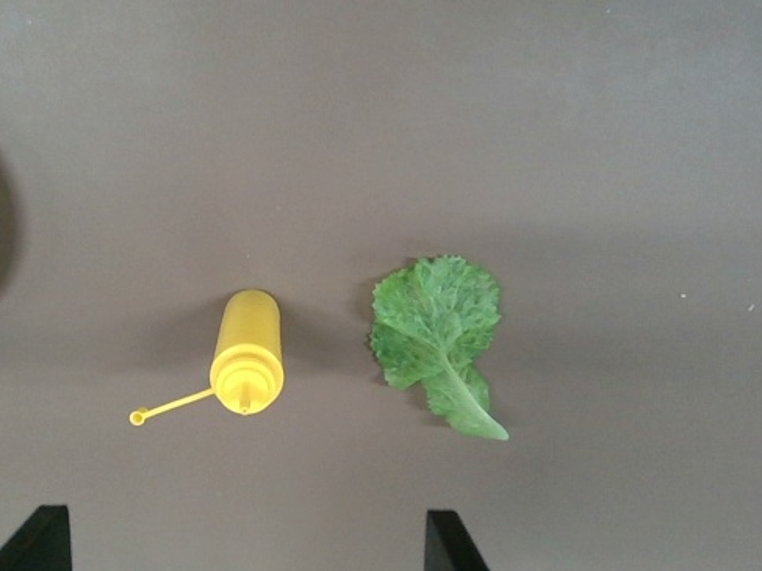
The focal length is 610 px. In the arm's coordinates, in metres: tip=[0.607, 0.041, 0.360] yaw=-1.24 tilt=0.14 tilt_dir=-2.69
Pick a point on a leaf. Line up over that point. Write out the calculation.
Leaf: pixel (437, 316)
Going straight down, the gripper lands at: (268, 266)
Offset right in the picture ≈ 0.140 m
Offset up in the picture ≈ -0.041 m
Picture right, in the arm's axes = (cos(yaw), sin(yaw)) = (cos(-1.24), sin(-1.24)) = (0.325, -0.946)
Picture up, in the arm's axes = (-sin(yaw), cos(yaw)) = (0.946, 0.325)
Move = offset right × picture right + offset up × picture up = 0.140 × (0.325, -0.946) + (-0.041) × (0.946, 0.325) = (0.007, -0.146) m
New position = tip + move = (0.607, 0.041) + (0.007, -0.146) = (0.614, -0.105) m
Length of the move = √(0.007² + (-0.146)²) = 0.146 m
Lined up before the move (within 0.02 m)? 0.146 ≥ 0.02, so no
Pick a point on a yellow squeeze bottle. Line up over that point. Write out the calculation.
Yellow squeeze bottle: pixel (246, 371)
Going straight down, the gripper lands at: (268, 266)
Offset right in the picture ≈ -0.012 m
Offset up in the picture ≈ -0.036 m
Picture right, in the arm's axes = (cos(yaw), sin(yaw)) = (cos(-1.24), sin(-1.24)) = (0.325, -0.946)
Picture up, in the arm's axes = (-sin(yaw), cos(yaw)) = (0.946, 0.325)
Move = offset right × picture right + offset up × picture up = -0.012 × (0.325, -0.946) + (-0.036) × (0.946, 0.325) = (-0.038, 0.000) m
New position = tip + move = (0.607, 0.041) + (-0.038, 0.000) = (0.569, 0.041) m
Length of the move = √((-0.038)² + 0.000²) = 0.038 m
Lined up before the move (within 0.02 m)? 0.038 ≥ 0.02, so no
